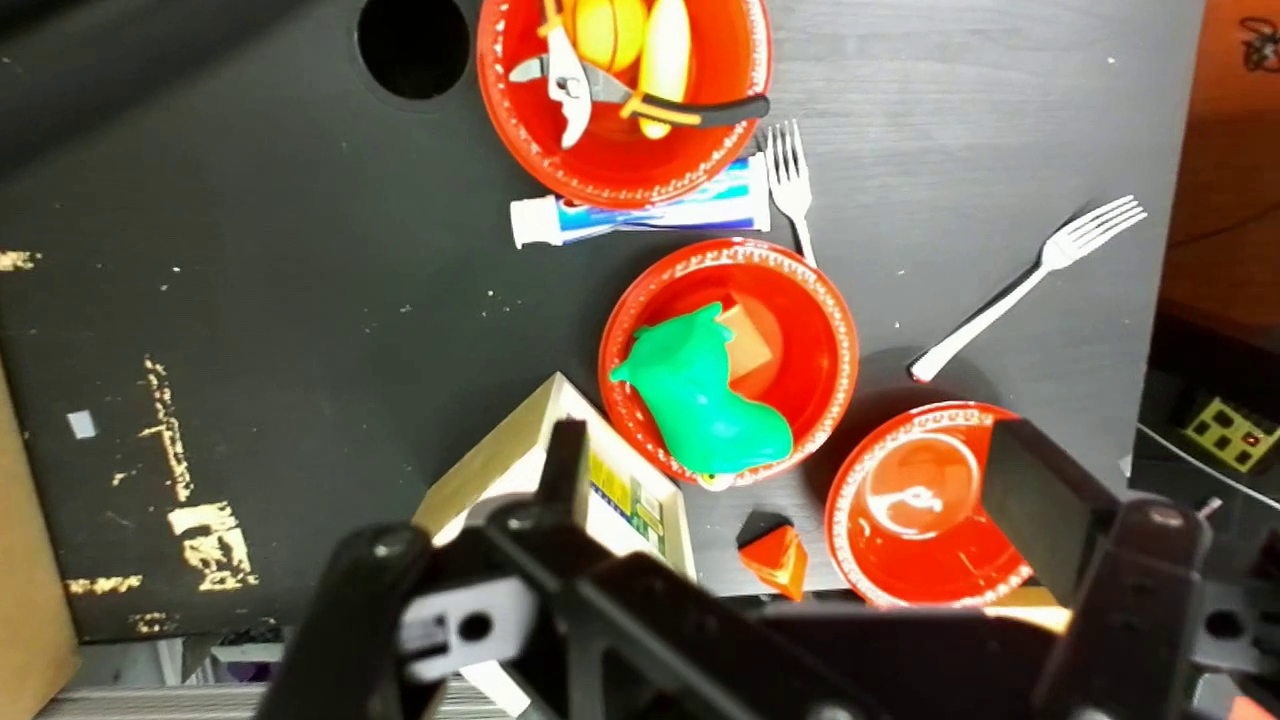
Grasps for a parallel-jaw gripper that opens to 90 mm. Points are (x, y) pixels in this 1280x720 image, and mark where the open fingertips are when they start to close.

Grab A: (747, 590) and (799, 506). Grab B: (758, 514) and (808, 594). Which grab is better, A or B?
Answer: B

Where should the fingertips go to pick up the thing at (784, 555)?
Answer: [[760, 510], [805, 597]]

